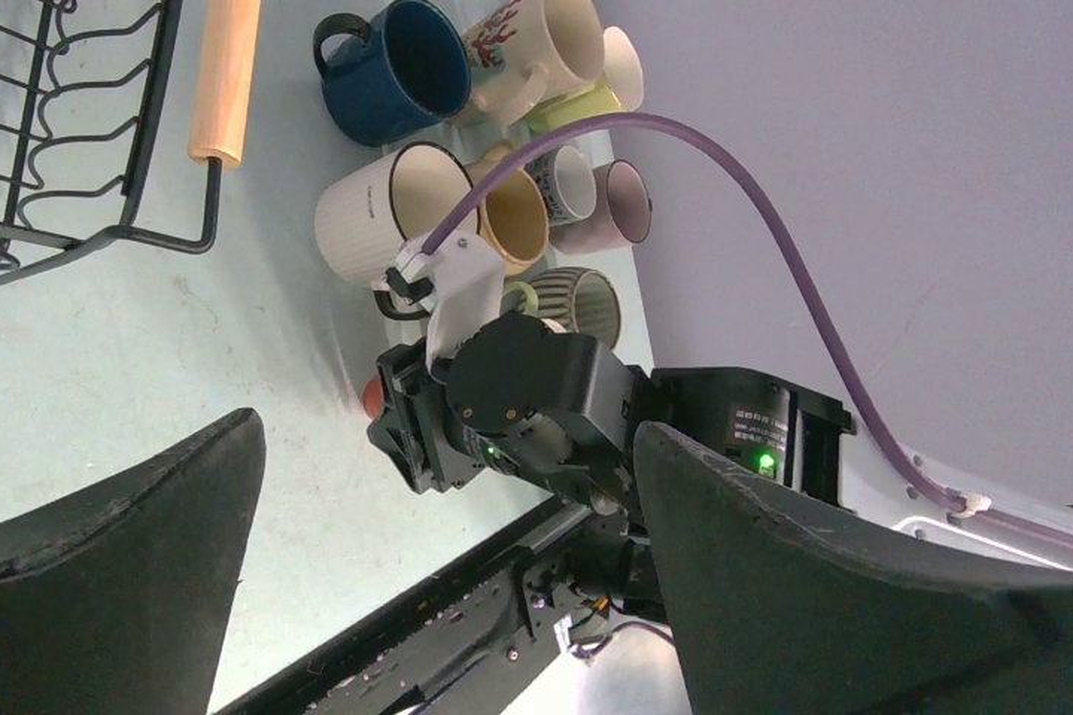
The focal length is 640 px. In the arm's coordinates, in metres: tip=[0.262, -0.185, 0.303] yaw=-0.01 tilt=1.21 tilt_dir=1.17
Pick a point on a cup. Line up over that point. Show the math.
Cup: pixel (386, 204)
Going straight down, the gripper lands at: (75, 456)
Error right in the picture ≈ 0.143 m
Error up in the picture ≈ 0.162 m
Picture right, in the arm's axes = (cos(yaw), sin(yaw)) = (cos(-0.01), sin(-0.01)) = (1.000, -0.010)
Picture up, in the arm's axes = (-sin(yaw), cos(yaw)) = (0.010, 1.000)
Move = error right × picture right + error up × picture up = 0.143 × (1.000, -0.010) + 0.162 × (0.010, 1.000) = (0.145, 0.161) m
Target = tip + move = (0.262, -0.185) + (0.145, 0.161) = (0.407, -0.024) m
Distance to move = √(0.145² + 0.161²) = 0.217 m
Lined up to begin with (within 0.02 m)? 0.217 ≥ 0.02, so no
